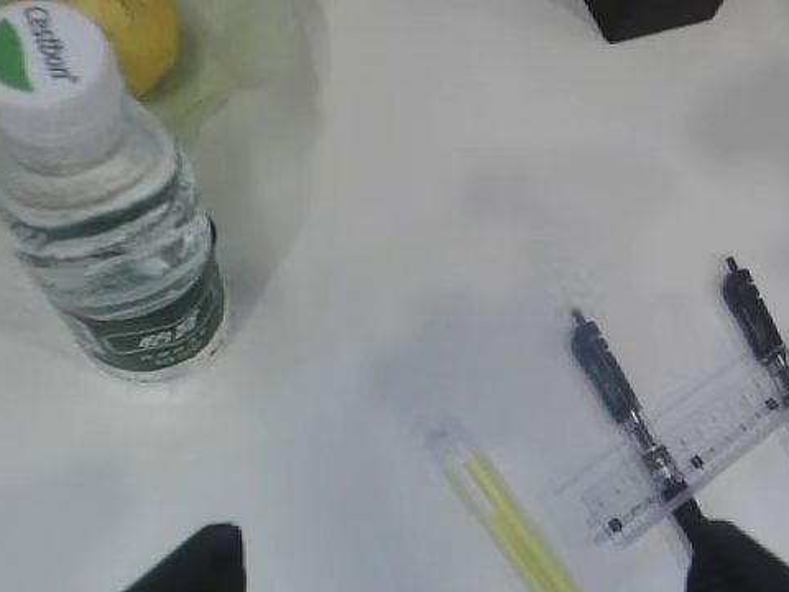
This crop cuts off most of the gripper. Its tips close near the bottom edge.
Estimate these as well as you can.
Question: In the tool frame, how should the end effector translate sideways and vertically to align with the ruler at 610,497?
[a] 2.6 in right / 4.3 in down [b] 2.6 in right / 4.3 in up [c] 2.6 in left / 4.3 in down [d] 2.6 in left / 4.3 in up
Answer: a

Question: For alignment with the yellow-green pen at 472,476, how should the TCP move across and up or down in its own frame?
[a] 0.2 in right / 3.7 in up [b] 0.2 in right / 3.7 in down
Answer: b

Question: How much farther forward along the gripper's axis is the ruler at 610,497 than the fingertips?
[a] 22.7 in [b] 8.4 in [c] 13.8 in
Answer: b

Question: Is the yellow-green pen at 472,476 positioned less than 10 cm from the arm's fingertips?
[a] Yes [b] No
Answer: b

